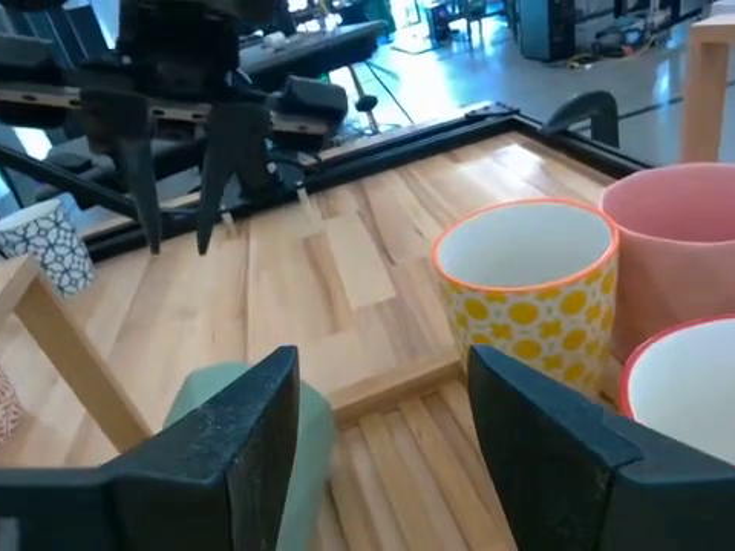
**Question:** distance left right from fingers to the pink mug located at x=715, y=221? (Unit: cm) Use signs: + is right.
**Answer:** 19.5

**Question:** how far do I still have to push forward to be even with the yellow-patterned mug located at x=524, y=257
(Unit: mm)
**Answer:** 155

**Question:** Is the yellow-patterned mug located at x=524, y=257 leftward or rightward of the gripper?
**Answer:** right

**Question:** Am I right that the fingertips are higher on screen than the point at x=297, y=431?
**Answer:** yes

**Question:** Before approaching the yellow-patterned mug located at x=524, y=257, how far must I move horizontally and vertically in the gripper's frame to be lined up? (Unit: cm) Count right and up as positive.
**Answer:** [8.6, -2.6]

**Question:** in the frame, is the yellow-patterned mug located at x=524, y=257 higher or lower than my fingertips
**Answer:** higher

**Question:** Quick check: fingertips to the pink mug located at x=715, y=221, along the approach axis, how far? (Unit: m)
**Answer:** 0.169

